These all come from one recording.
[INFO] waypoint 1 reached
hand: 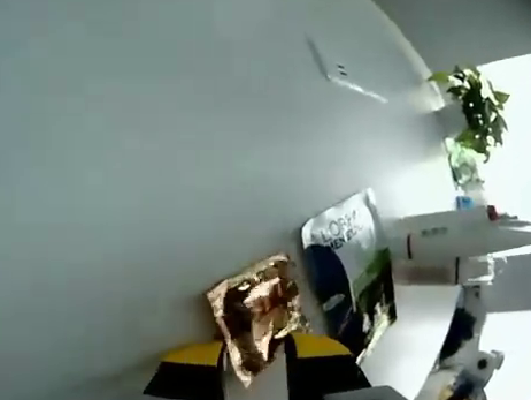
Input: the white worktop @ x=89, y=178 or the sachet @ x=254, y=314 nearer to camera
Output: the white worktop
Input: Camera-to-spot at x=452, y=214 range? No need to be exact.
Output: It's about 19 centimeters away.
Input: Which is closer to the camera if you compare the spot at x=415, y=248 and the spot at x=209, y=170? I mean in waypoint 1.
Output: The closer one is the spot at x=209, y=170.
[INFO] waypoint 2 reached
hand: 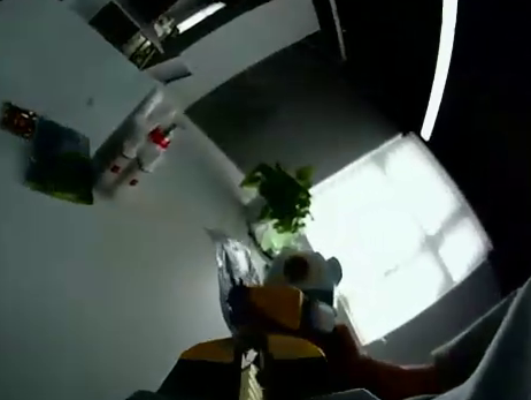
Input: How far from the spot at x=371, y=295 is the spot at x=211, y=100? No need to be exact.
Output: Looks like 345 centimeters.
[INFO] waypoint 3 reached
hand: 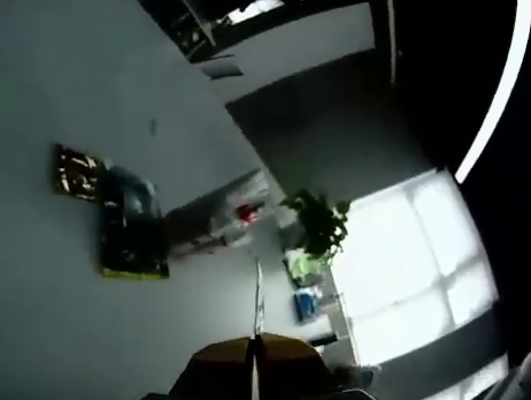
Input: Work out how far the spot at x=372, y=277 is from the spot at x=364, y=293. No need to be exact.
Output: Estimated: 19 centimeters.
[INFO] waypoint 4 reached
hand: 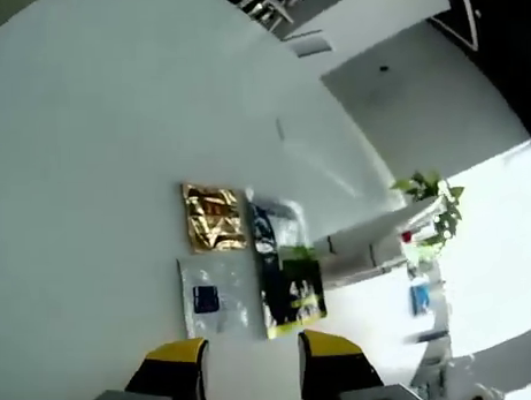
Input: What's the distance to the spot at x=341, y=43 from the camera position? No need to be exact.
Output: It's roughly 226 centimeters from the lens.
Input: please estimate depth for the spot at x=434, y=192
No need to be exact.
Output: I'd say 91 centimeters.
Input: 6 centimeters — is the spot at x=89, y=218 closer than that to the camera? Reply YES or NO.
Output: NO
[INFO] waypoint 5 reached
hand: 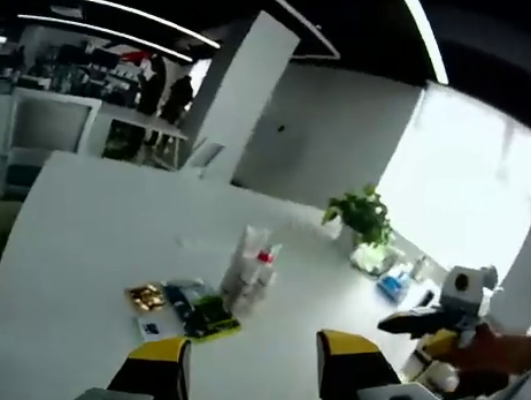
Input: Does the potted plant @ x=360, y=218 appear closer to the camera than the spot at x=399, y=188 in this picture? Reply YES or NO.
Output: YES
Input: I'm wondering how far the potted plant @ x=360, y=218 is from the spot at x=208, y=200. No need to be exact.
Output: About 75 centimeters, straight-line.
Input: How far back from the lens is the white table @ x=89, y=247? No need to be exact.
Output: Somewhere near 42 centimeters.
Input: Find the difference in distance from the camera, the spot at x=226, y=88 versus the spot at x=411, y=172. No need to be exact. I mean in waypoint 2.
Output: The spot at x=226, y=88 sits 105 centimeters further back.
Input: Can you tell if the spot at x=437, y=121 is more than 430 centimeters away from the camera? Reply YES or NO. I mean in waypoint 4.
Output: NO
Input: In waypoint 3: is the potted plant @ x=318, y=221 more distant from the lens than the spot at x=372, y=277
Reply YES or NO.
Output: NO
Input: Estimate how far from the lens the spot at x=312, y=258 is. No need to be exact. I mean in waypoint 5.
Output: The depth is 94 centimeters.
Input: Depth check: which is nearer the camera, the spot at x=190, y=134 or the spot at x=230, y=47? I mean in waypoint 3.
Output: The spot at x=190, y=134 is closer to the camera.
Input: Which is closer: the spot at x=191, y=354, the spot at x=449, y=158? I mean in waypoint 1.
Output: It looks like the spot at x=191, y=354 is nearer.
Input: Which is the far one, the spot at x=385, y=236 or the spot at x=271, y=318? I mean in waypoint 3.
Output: The spot at x=385, y=236 is more distant.
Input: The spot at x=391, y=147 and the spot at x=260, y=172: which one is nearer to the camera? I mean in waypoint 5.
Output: The spot at x=391, y=147 is the nearer one.
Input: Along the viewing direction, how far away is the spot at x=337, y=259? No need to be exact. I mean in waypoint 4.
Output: Roughly 28 centimeters.
